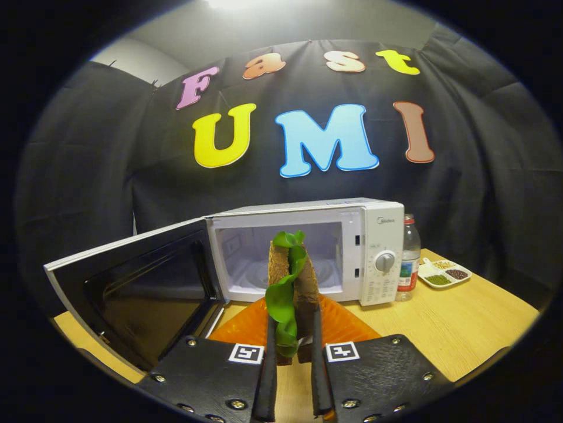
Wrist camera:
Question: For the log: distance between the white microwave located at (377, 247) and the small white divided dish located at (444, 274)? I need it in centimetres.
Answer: 27.8 centimetres

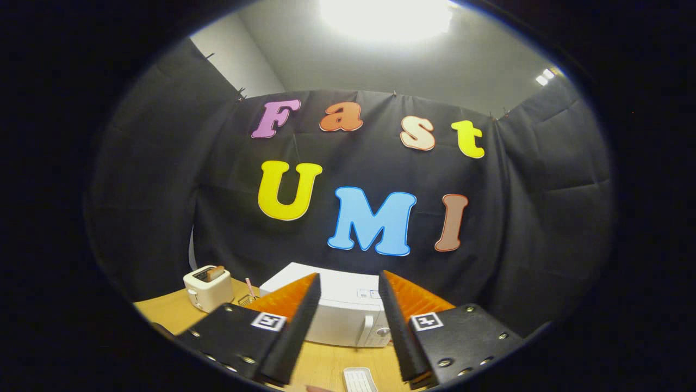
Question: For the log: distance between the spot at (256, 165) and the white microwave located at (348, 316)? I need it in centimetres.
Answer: 83.3 centimetres

